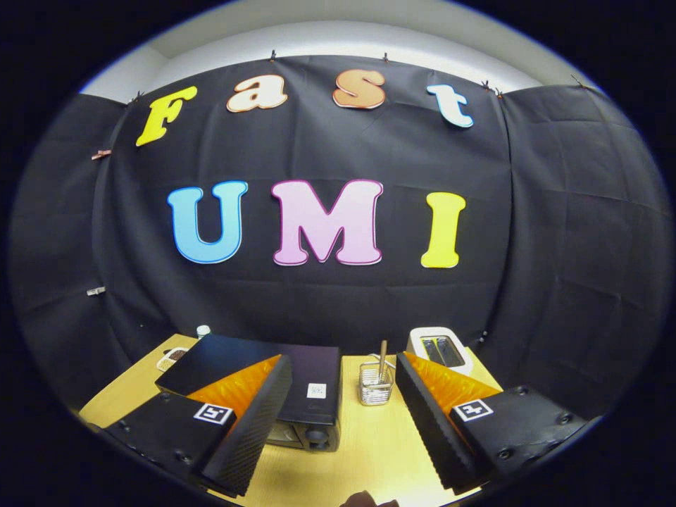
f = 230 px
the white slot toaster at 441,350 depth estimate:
0.44 m
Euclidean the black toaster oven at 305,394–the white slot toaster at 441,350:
0.32 m
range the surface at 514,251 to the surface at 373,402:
0.89 m
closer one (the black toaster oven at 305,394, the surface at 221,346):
the black toaster oven at 305,394
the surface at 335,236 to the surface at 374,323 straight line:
0.42 m
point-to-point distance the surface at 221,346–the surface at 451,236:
0.85 m
